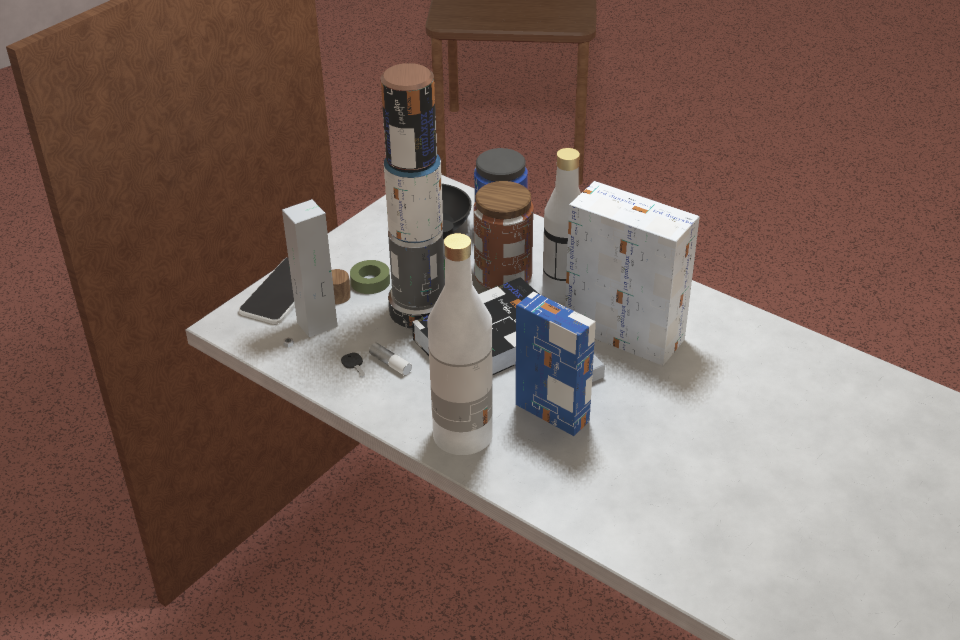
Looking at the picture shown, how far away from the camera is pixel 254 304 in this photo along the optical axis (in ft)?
5.879

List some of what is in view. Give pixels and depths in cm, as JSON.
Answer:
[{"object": "key", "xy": [353, 362], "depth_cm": 170.0}, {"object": "box", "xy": [310, 267], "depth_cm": 167.8}]

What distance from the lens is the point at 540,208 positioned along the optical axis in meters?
3.390

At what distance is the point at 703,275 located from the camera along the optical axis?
10.337 feet

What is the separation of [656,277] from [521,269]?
0.252 metres

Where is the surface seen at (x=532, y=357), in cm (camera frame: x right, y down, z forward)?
(6.5, 4.7, 156.1)

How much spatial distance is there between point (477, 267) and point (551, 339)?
0.325 metres

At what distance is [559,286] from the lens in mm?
1781

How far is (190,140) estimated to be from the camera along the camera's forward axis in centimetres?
195.5

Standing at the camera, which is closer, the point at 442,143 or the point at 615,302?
the point at 615,302

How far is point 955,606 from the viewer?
137.8cm

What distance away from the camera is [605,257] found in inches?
64.63

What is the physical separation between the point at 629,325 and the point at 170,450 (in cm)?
93.6

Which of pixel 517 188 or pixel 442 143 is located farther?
pixel 442 143

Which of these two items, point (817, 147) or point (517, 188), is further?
point (817, 147)

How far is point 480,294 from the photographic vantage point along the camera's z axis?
5.784ft

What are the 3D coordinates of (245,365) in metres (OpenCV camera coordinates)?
(-0.320, 0.062, 1.710)

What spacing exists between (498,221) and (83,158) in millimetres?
605
